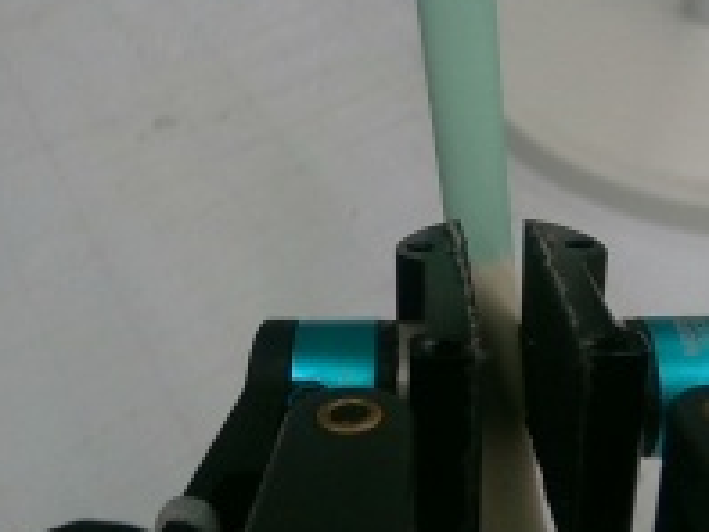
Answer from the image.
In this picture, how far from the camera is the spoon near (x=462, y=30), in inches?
The depth is 4.8 inches.
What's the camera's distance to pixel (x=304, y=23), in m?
Maybe 0.321 metres.
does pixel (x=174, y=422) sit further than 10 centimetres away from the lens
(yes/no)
yes
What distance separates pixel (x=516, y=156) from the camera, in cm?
It's roughly 26.7 centimetres from the lens.
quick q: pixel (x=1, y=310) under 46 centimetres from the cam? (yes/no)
yes
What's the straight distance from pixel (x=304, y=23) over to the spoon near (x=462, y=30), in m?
Roughly 0.213 metres in a straight line.
